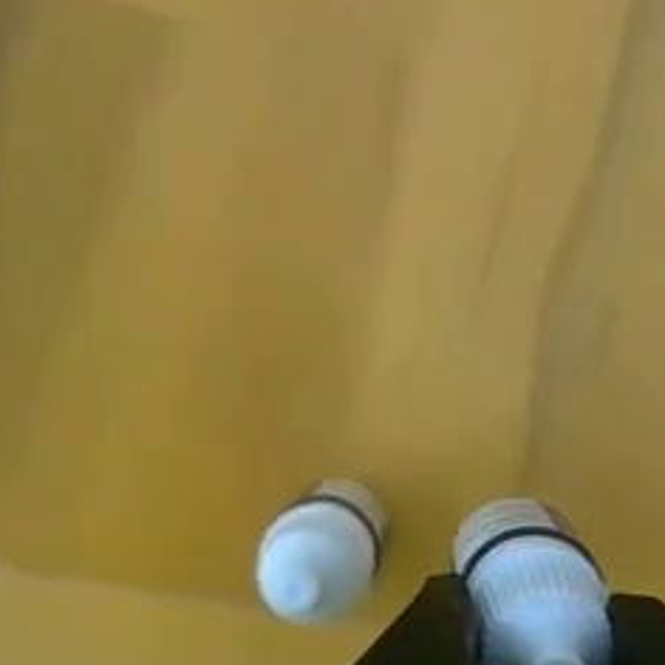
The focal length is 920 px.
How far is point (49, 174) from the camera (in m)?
0.170
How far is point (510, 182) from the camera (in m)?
0.171
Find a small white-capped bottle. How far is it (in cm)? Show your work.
Location: (324, 539)
Opposite edges: (272, 526), (371, 576)
Size in the image = sqrt((371 - 272)^2 + (576 - 526)^2) = 111 px
Real size: about 1.7 cm
Distance from the camera = focal length * real size / size in the image = 920 * 1.7 / 111 = 14.1 cm
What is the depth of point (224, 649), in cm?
17.6
